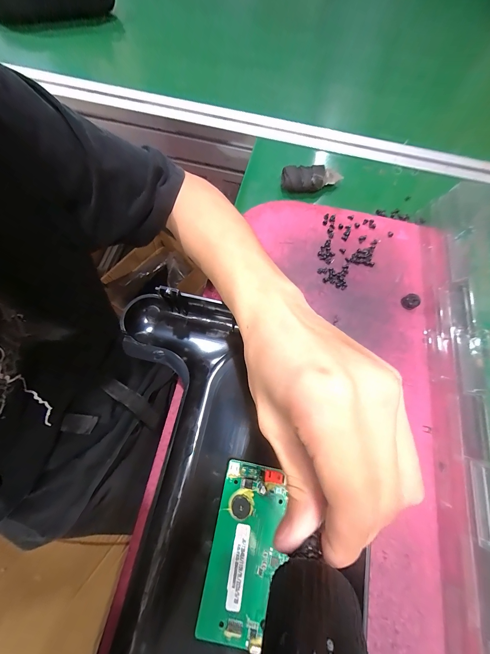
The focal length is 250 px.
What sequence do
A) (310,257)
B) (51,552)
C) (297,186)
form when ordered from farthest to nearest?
(51,552) → (297,186) → (310,257)

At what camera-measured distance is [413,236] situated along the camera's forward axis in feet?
0.915

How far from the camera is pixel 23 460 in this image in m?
0.281

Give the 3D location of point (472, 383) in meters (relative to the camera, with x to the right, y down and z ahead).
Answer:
(0.186, 0.046, 0.204)

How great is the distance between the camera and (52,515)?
0.326 m

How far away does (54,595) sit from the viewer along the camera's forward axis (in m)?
0.402

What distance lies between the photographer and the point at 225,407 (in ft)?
0.716

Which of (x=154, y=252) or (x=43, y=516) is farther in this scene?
(x=154, y=252)

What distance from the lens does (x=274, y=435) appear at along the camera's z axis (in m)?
0.125

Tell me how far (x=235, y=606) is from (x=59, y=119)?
378 millimetres

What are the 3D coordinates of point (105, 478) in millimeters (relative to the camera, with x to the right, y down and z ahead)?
(-204, 223, 366)

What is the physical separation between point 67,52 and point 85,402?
1.969ft

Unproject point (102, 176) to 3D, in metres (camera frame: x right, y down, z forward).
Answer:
(-0.122, -0.128, 0.212)

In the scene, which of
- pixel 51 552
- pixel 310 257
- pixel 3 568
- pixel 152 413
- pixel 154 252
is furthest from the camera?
pixel 154 252

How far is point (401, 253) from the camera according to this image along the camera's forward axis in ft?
0.897

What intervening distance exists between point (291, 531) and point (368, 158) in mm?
417

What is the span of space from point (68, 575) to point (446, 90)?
117.8cm

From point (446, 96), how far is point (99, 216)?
765 mm

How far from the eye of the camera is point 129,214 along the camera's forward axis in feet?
0.777

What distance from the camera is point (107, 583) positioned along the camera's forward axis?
0.452 meters

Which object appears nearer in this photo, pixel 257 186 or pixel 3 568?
pixel 257 186

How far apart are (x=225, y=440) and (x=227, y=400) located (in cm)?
3.2

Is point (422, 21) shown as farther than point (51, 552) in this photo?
No
